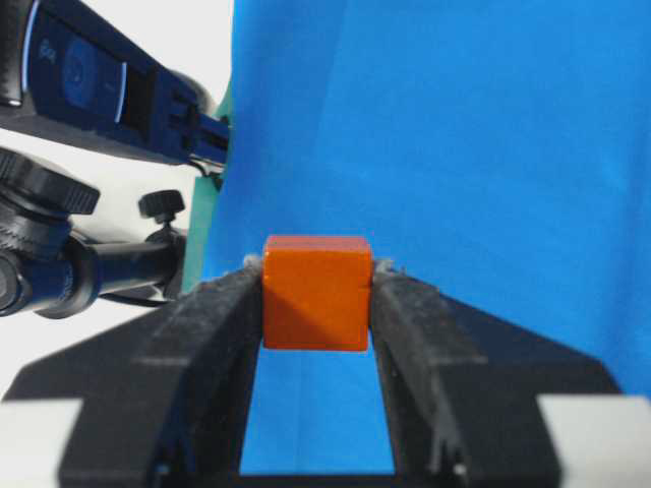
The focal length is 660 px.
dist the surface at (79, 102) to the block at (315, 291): 8.2 cm.
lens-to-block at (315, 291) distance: 15.0 cm.
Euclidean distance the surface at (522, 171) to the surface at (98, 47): 24.6 cm.
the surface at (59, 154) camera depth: 42.2 cm.
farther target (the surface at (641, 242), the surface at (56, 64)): The surface at (641, 242).
